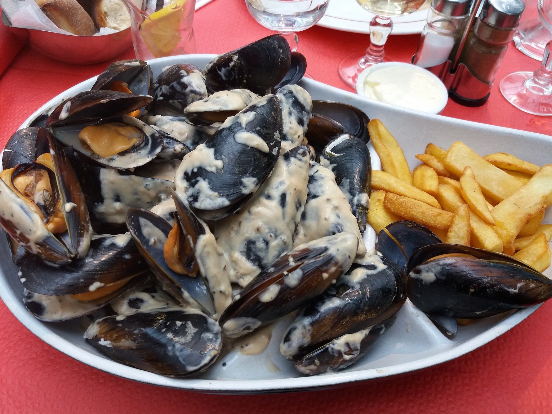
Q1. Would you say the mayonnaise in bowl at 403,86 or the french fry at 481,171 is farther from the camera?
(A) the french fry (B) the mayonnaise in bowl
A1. (B) the mayonnaise in bowl

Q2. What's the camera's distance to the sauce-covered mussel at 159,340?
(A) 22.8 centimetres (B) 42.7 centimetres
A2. (A) 22.8 centimetres

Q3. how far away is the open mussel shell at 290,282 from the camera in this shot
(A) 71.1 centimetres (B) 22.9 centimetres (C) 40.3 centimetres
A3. (B) 22.9 centimetres

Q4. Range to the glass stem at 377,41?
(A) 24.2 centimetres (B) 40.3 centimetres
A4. (B) 40.3 centimetres

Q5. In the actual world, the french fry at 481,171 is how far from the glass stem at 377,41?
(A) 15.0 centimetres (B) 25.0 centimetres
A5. (A) 15.0 centimetres

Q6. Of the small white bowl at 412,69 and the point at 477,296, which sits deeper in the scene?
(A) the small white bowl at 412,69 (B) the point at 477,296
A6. (A) the small white bowl at 412,69

